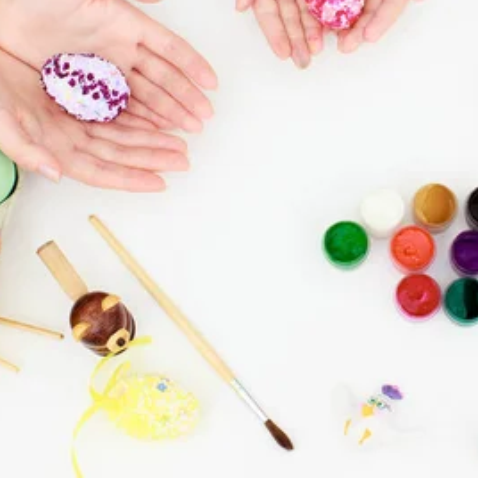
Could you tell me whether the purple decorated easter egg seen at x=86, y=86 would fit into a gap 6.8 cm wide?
yes

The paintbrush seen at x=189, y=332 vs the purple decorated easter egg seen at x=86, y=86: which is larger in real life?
It'd be the paintbrush.

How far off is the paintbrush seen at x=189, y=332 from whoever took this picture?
The depth is 77.1 cm.

